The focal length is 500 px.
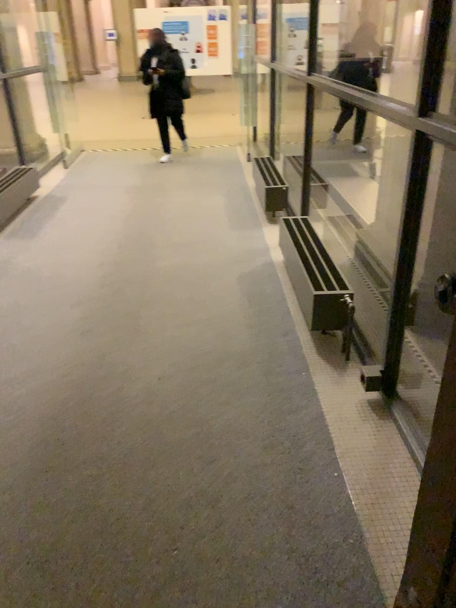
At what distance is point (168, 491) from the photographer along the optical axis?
1.77m

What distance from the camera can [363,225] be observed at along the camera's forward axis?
3.51m

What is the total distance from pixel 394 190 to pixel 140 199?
2796mm

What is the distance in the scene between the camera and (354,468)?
6.02 ft

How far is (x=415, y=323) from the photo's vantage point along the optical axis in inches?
87.0

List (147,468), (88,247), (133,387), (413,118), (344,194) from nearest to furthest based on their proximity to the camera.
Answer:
(413,118) → (147,468) → (133,387) → (88,247) → (344,194)

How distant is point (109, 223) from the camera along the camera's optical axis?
4.36m

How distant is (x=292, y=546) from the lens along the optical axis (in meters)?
1.56

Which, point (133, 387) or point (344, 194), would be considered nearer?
point (133, 387)

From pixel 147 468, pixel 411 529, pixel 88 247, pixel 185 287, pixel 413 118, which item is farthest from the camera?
pixel 88 247

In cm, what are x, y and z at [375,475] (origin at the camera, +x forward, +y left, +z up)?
(180, -53, -63)

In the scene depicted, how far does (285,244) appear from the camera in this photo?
3.00 meters

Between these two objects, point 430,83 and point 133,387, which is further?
point 133,387

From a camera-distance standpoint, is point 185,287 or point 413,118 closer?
point 413,118

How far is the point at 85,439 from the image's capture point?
6.59 feet

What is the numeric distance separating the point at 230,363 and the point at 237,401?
0.28m

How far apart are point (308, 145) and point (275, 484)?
259 cm

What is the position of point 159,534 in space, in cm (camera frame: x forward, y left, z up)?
(161, 22, -76)

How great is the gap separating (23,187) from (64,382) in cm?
316

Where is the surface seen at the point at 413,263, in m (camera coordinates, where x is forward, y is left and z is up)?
(1.89, -0.70, 0.13)

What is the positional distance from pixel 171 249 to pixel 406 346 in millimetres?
2024

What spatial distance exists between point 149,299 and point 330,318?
45.4 inches

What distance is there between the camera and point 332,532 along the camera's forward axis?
1.60m
